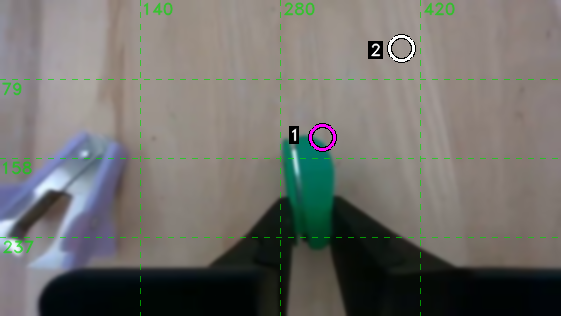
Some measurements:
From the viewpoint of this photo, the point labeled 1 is 12cm away.
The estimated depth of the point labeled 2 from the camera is 12cm.
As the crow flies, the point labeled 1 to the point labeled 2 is 5cm.
